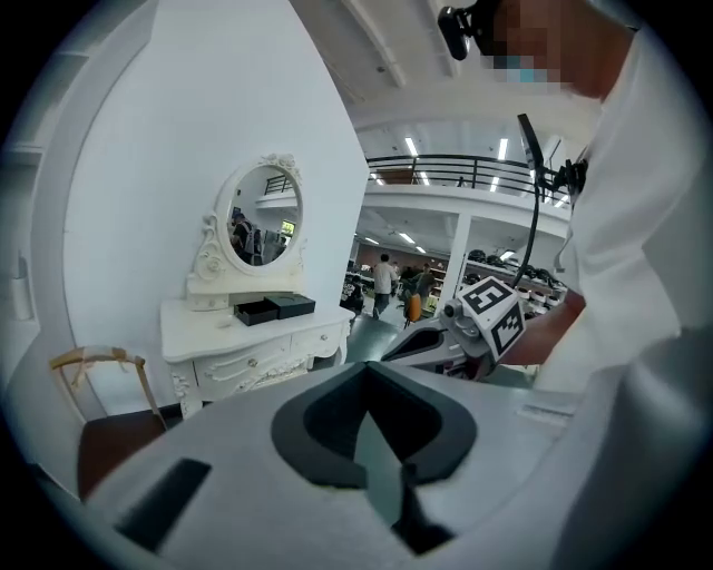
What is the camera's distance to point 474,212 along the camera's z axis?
7.786ft

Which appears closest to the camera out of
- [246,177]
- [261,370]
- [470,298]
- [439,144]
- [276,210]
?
[470,298]

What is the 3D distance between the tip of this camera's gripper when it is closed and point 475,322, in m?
0.14

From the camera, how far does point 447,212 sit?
102.75 inches

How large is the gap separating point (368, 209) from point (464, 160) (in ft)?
7.71

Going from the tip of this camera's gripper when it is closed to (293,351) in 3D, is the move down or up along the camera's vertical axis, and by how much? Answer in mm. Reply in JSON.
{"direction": "down", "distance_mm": 284}

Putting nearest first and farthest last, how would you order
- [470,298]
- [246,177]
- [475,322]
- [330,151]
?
[475,322], [470,298], [246,177], [330,151]

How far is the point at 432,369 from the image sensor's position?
0.18 meters

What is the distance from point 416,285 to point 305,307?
146.98 inches

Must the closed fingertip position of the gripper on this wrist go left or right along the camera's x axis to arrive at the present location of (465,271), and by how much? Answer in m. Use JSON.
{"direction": "right", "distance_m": 1.820}

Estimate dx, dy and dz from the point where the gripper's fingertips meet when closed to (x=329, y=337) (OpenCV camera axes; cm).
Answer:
(-19.1, 27.3, 85.9)

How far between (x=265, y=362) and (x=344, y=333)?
1.921 feet

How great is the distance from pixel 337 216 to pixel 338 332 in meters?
0.95

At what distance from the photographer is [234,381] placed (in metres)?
0.49

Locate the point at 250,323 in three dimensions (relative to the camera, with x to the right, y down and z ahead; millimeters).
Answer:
(-464, 169, 627)

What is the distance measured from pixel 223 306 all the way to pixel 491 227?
12.559 ft

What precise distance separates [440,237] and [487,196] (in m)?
2.12

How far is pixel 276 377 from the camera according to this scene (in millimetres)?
828

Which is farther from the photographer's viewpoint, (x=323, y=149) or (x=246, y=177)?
(x=323, y=149)

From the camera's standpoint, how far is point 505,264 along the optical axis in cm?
233.3

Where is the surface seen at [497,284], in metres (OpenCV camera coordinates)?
(0.179, 0.001, 0.184)

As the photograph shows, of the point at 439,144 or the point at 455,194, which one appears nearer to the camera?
the point at 455,194

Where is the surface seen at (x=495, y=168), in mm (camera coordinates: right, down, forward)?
(2718, -2316, 2426)

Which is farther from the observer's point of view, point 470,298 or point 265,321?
point 265,321

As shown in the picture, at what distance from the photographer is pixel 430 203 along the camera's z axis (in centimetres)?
271.4

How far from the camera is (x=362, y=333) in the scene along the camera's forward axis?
2857 mm

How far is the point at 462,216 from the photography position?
8.116ft
